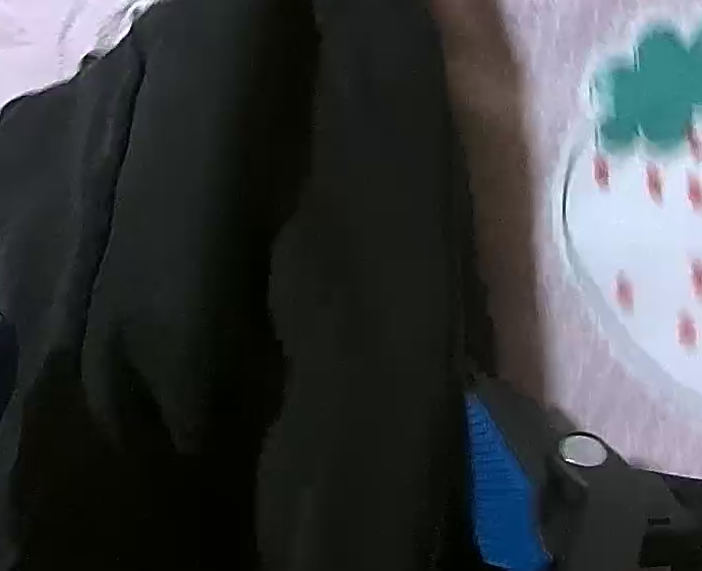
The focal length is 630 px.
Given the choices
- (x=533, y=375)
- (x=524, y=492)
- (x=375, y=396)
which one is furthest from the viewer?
(x=533, y=375)

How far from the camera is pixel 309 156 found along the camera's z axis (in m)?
0.131

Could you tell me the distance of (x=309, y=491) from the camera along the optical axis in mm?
108

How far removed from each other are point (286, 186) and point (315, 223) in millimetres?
11

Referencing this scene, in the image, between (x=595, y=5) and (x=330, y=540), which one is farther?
(x=595, y=5)

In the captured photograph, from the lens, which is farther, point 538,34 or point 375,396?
point 538,34

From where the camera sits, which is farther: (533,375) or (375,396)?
(533,375)

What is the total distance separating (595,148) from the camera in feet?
0.432

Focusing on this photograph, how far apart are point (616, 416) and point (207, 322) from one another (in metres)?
0.084

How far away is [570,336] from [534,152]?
44mm

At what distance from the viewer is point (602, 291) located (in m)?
0.126

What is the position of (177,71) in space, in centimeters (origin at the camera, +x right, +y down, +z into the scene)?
(-3.9, -4.9, 13.4)

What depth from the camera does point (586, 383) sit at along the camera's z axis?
124mm

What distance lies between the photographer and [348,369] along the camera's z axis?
0.372 ft

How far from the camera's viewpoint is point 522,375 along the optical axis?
13.4 centimetres

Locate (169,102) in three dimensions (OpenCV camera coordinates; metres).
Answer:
(-0.041, -0.041, 0.132)

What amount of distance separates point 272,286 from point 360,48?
0.058 m

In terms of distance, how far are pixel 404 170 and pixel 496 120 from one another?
40 millimetres

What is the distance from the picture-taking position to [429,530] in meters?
0.100

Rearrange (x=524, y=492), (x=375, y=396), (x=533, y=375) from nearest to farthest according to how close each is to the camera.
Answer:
(x=524, y=492) < (x=375, y=396) < (x=533, y=375)

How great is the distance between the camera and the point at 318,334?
0.383 feet

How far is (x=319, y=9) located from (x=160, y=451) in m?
0.108

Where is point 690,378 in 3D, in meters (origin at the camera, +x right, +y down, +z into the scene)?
(0.067, 0.021, 0.109)
